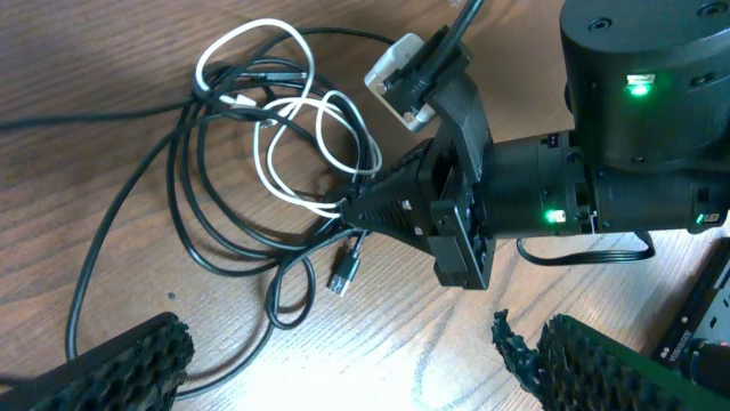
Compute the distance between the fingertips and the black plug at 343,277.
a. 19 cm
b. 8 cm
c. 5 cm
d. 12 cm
a. 19 cm
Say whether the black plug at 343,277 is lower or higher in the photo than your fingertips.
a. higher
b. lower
a. higher
